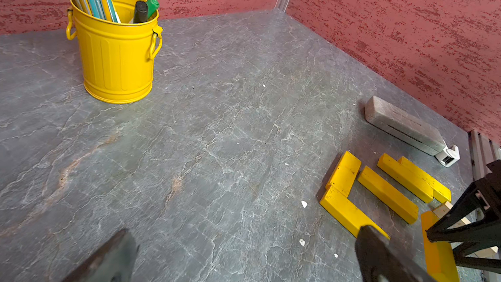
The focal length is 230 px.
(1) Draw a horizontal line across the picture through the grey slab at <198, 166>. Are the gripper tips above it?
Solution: No
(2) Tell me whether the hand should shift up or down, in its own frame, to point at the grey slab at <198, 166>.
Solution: Down
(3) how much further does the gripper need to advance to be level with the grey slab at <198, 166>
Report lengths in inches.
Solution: 6.8 inches
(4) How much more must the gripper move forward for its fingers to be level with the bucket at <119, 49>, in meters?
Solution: 0.214 meters
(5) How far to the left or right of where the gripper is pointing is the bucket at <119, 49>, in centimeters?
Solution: Left 15.4 centimeters
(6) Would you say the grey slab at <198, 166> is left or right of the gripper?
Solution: Left
